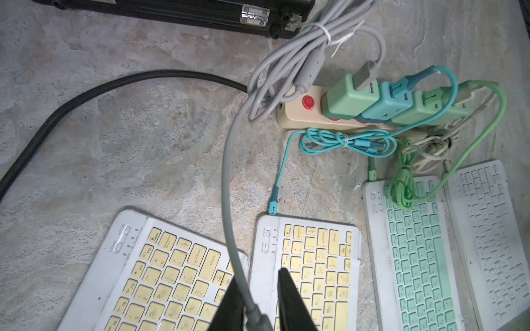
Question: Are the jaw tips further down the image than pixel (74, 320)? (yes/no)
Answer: No

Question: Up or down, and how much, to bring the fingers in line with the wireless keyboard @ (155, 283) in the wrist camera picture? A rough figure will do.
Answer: 4 inches down

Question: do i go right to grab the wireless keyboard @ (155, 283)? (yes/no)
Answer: No

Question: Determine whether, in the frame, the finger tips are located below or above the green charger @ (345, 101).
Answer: Below

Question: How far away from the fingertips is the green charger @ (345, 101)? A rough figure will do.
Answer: About 7 inches

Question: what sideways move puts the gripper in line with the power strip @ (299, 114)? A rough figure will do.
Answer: 2 inches right

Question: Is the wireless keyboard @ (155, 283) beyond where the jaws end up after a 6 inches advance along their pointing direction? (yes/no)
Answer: No

